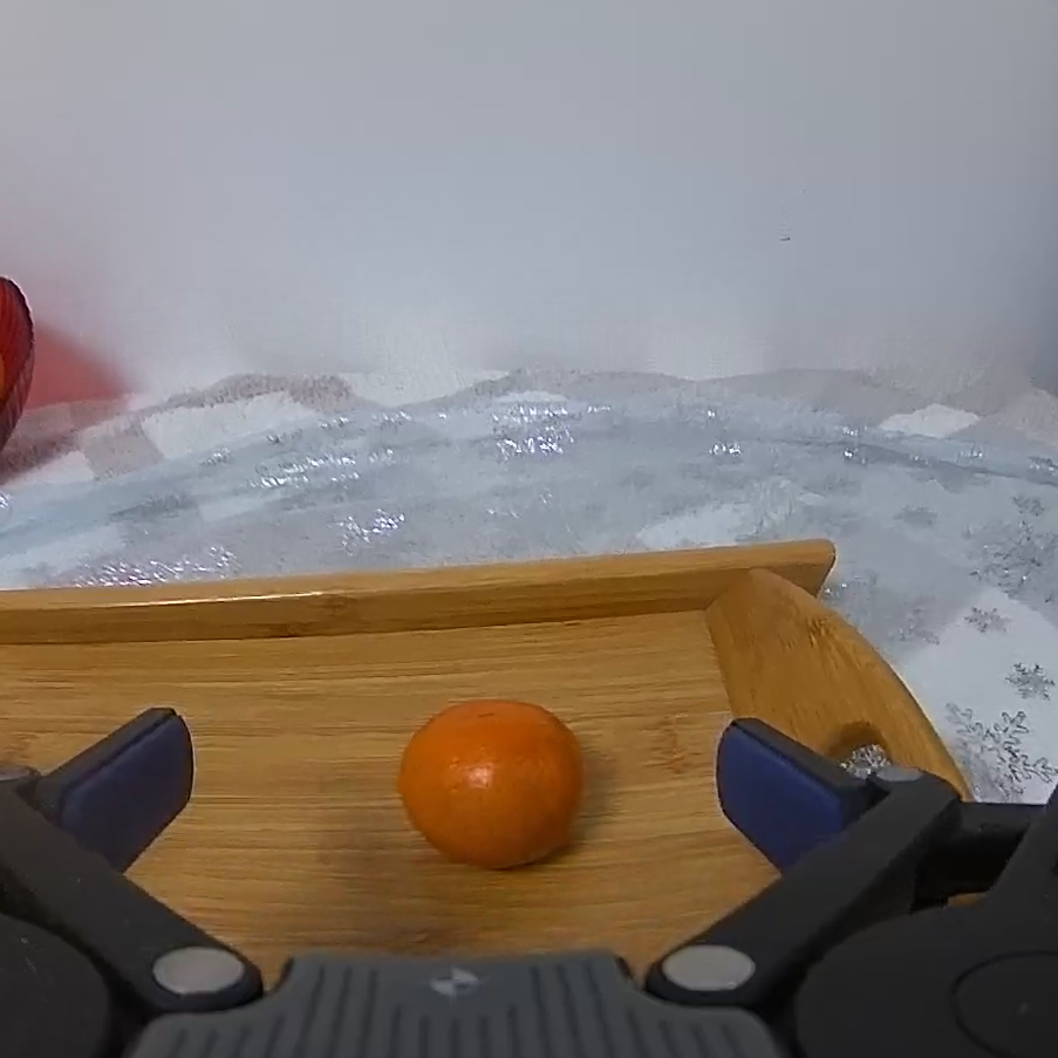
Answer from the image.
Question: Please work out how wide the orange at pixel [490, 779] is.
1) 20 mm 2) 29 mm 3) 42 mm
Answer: 3

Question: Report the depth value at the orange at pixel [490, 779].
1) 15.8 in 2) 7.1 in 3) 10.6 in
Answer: 2

